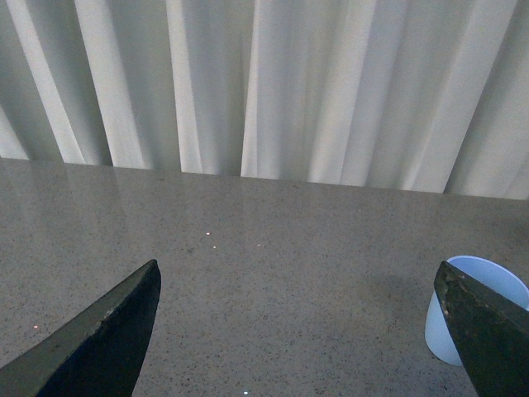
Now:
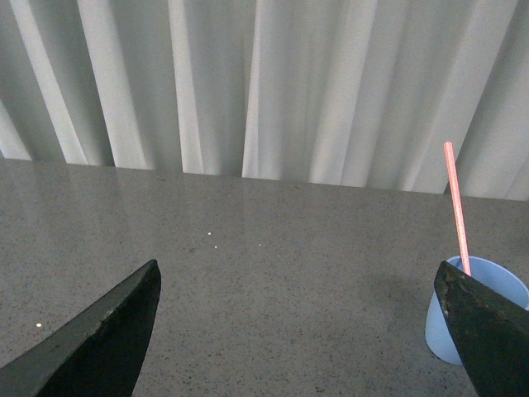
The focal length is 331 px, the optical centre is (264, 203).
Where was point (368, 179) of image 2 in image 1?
[367, 178]
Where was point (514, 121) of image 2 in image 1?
[514, 120]
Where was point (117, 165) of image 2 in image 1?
[115, 165]
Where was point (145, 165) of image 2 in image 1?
[143, 165]
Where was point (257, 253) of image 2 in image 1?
[256, 253]
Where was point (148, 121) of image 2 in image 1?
[146, 120]
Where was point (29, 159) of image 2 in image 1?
[26, 158]
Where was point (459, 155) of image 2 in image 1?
[459, 154]
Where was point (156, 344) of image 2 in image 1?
[154, 345]
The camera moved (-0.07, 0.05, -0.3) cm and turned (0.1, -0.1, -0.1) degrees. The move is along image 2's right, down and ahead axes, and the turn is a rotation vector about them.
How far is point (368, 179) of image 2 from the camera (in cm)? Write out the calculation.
Match in image 1: (367, 178)
Lens distortion: small
With the camera's turn undone = (367, 178) rotated by (-0.1, 0.1, 0.1) degrees = (368, 179)
Shift in x = 368 - 368 = 0 px, too small to triangulate
Depth by eye ≈ 69.1 cm
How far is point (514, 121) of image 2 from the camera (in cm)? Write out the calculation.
Match in image 1: (514, 120)
Lens distortion: small
With the camera's turn undone = (514, 120) rotated by (-0.1, 0.1, 0.1) degrees = (515, 121)
Shift in x = 515 - 514 = 1 px, too small to triangulate
Depth by eye ≈ 56.9 cm
